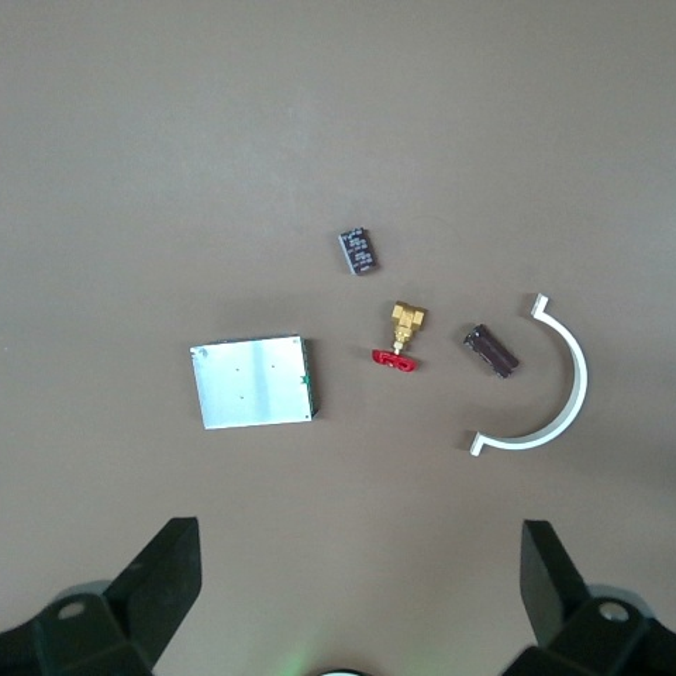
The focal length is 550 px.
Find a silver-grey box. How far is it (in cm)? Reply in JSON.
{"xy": [251, 380], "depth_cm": 62.5}
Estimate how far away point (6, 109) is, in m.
0.627
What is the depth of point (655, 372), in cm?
62.2
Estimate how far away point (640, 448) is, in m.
0.638
